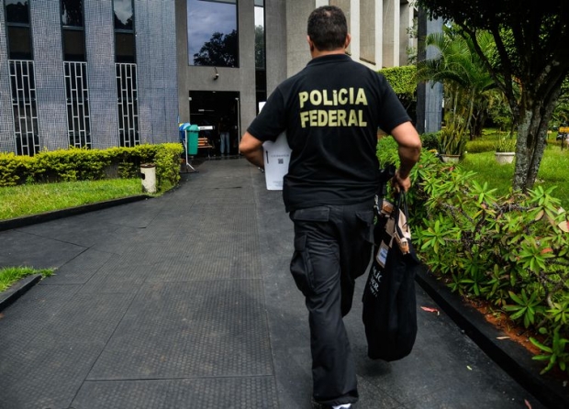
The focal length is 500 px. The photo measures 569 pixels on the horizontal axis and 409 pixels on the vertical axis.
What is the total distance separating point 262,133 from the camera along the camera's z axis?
2754 mm

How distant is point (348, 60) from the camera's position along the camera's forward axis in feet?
8.96

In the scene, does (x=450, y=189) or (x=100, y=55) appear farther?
(x=100, y=55)

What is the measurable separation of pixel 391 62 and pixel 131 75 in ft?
56.4

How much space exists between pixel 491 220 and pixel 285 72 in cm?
1842

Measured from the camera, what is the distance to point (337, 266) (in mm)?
2756

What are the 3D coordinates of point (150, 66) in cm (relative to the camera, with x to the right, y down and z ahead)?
(-355, -367, 1330)

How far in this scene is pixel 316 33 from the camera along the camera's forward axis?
274 centimetres

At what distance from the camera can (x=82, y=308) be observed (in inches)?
169

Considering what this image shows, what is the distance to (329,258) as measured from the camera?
107 inches

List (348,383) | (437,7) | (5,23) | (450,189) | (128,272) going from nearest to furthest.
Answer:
(348,383) → (450,189) → (128,272) → (437,7) → (5,23)

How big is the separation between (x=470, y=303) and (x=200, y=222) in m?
4.68

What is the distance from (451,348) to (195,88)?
57.6ft

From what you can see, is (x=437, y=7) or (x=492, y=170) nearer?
(x=437, y=7)

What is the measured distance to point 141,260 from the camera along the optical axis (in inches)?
224

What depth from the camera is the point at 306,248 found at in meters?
2.72

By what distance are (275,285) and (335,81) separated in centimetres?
263

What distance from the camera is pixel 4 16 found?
11.9 metres

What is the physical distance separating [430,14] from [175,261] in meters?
5.19

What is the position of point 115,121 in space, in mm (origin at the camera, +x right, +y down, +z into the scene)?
(-4426, -2171, 13086)

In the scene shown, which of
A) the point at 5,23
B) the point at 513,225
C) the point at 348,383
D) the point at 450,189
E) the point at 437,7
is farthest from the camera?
the point at 5,23

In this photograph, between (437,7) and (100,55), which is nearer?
(437,7)

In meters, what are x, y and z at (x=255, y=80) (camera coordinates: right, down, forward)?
(-1.19, -5.13, 20.64)
